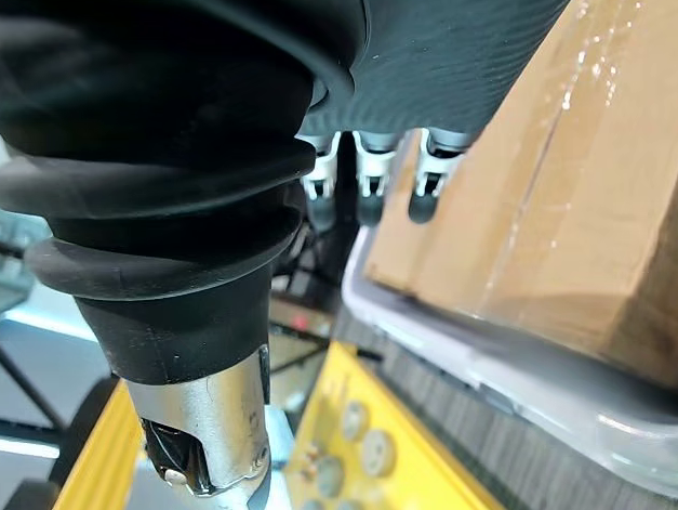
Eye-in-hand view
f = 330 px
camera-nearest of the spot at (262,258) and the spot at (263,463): The spot at (262,258)
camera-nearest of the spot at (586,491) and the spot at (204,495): The spot at (204,495)
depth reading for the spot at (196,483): 6.9 cm
